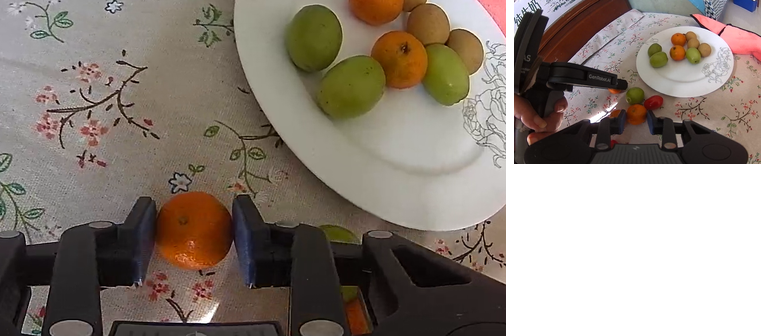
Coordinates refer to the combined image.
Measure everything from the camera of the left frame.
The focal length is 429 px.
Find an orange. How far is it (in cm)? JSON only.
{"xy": [193, 229], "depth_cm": 14.0}
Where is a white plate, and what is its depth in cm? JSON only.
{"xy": [415, 167], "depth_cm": 19.6}
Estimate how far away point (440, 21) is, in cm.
22.2
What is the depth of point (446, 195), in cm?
18.5
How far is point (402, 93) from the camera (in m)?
0.219
